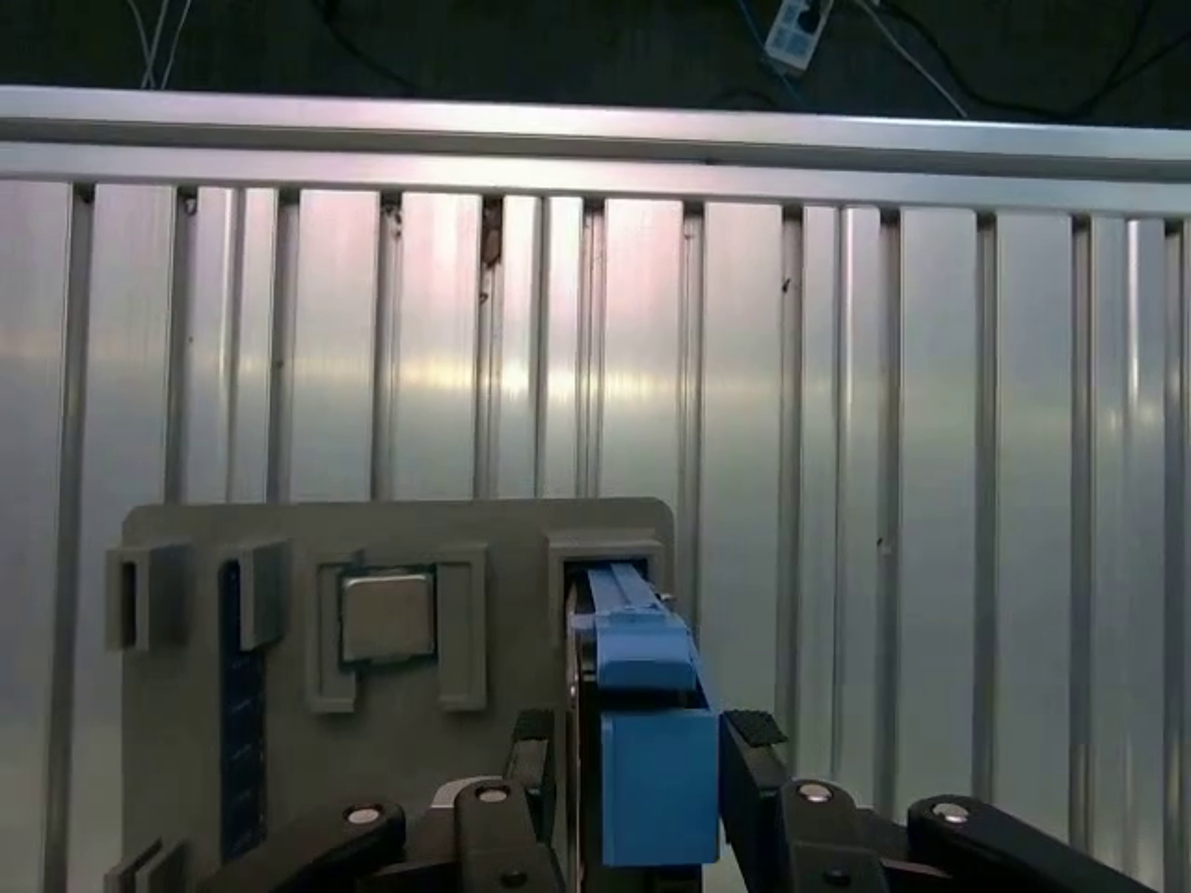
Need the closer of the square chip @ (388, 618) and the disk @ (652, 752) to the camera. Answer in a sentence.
The closer one is the disk.
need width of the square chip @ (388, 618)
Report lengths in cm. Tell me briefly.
Close to 3.3 centimeters.
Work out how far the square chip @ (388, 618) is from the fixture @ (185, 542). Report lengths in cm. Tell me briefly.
About 8.3 centimeters.
